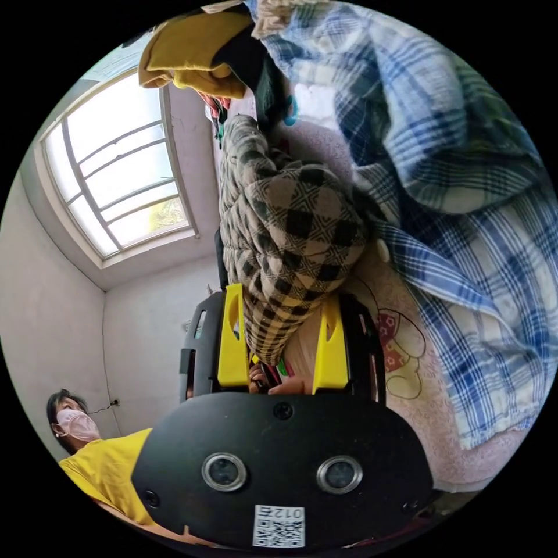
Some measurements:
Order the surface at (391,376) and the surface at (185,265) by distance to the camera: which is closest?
the surface at (391,376)
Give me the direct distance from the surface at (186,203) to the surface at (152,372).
about 2.31 m
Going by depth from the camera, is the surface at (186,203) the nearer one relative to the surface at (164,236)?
yes
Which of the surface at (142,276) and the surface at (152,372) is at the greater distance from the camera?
the surface at (142,276)
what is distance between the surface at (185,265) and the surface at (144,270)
about 0.76 m
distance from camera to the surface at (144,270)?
about 2.24 m
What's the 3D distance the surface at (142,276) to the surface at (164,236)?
about 0.91 m
